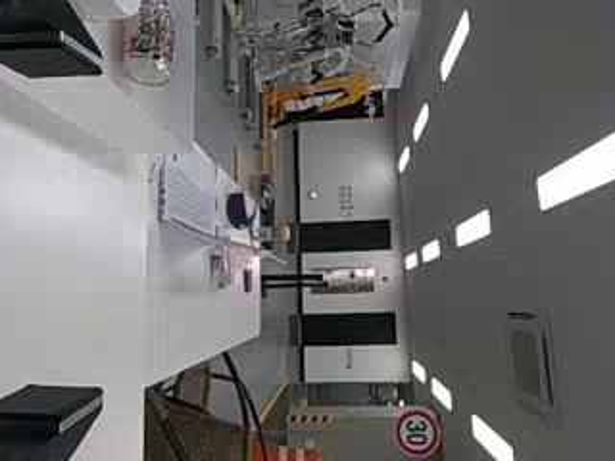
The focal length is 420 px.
Q1. Which one's further back, the spot at 20,264 or the bottle at 150,45?
A1. bottle at 150,45

Q2. The spot at 106,98 nearer to the lens than the spot at 129,48?
A2. yes

Q3. Is the spot at 122,375 or is the spot at 556,83 the farther one from the camera?
A3. spot at 556,83

Q4. Compare the depth of the spot at 2,365 and the spot at 102,169. Which is farther?
A4. spot at 102,169

Q5. From the spot at 556,83, how far is the spot at 2,365 (mm)?
A5. 3664

